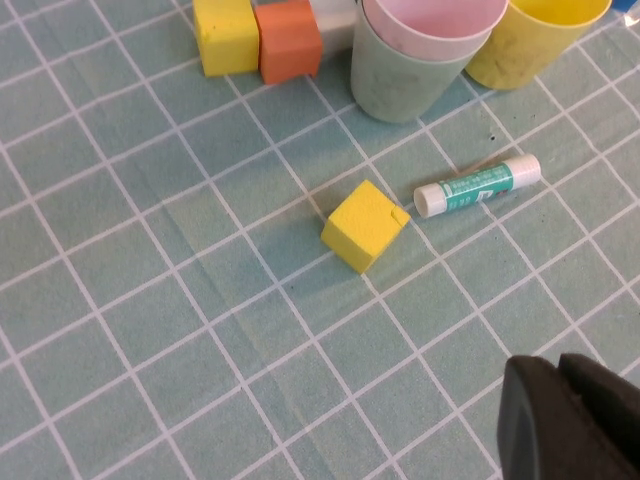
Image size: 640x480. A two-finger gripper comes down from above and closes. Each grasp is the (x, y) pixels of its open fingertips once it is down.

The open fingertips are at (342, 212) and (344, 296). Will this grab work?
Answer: No

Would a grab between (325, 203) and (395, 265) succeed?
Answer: Yes

